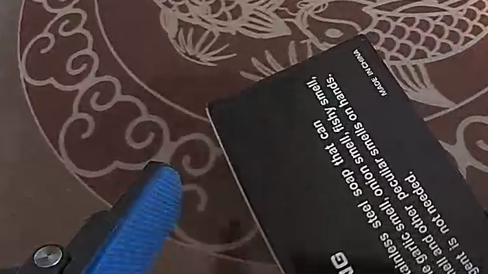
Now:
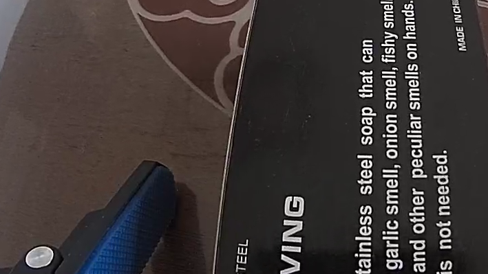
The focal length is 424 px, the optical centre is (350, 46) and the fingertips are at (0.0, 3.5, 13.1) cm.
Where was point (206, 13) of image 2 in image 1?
[63, 81]
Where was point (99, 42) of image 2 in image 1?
out of view
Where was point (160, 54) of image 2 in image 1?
[33, 114]
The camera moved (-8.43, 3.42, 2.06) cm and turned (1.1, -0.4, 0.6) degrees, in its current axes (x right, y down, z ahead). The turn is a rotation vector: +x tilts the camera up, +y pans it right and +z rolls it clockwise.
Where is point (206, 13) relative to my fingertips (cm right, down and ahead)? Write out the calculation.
In image 1: (63, 81)
Lens distortion: too large to triangulate
Depth by eye ≈ 15.1 cm
Right of the camera ≈ -5.4 cm
Down from the camera ≈ -1.2 cm
From the fingertips = (right, down, depth) − fingertips = (-5.4, -1.2, 15.1) − (0.0, 3.5, 13.1) = (-5.4, -4.7, 2.0) cm
Is that point where the fingertips would close? no
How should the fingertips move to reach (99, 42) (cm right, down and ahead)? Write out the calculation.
In image 1: out of view, so can't triangulate
Depth by eye ≈ 14.4 cm
Right of the camera ≈ -9.7 cm
Down from the camera ≈ -0.2 cm
From the fingertips = (right, down, depth) − fingertips = (-9.7, -0.2, 14.4) − (0.0, 3.5, 13.1) = (-9.7, -3.7, 1.3) cm
Is that point where the fingertips would close? no
